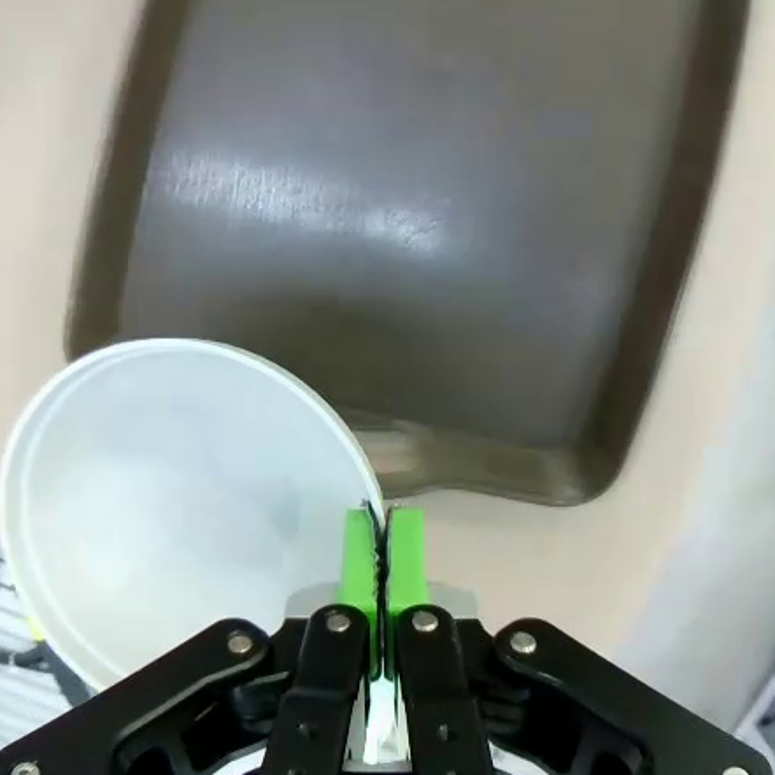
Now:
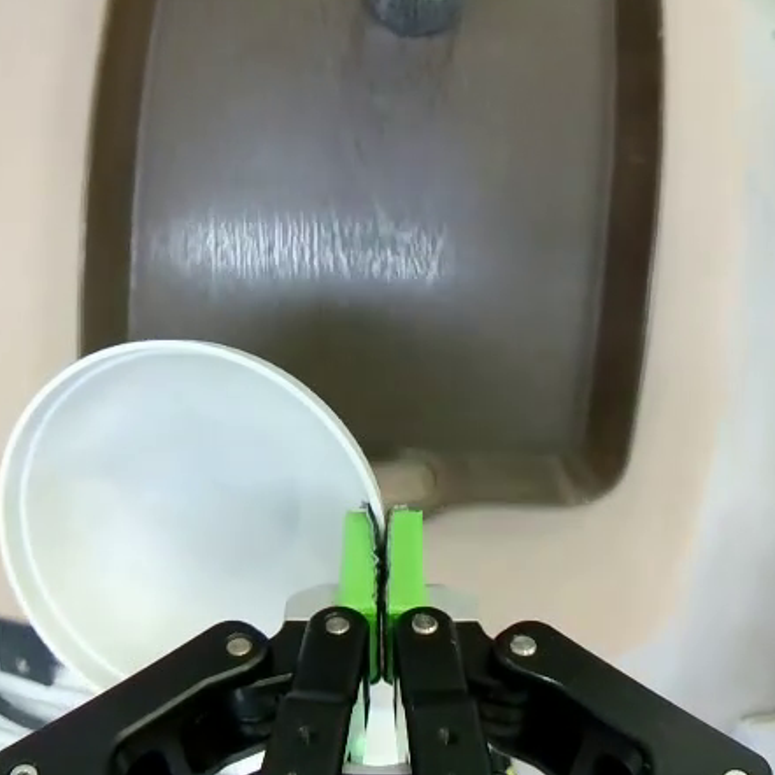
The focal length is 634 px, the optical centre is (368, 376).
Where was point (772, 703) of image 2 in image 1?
hidden
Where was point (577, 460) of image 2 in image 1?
[571, 461]
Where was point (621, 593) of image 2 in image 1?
[585, 603]
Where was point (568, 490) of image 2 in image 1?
[559, 488]
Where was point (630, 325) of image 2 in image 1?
[650, 337]
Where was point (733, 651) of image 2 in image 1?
[657, 674]
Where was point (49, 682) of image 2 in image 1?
out of view
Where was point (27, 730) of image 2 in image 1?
out of view
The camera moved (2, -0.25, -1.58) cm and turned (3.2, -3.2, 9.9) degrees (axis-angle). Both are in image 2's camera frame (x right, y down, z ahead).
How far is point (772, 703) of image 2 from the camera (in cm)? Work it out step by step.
Match in image 1: hidden, so can't triangulate
Estimated depth ≈ 147.0 cm
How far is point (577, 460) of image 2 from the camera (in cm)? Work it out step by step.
Match in image 1: (571, 461)
Lens distortion: too large to triangulate
Estimated depth ≈ 33.4 cm
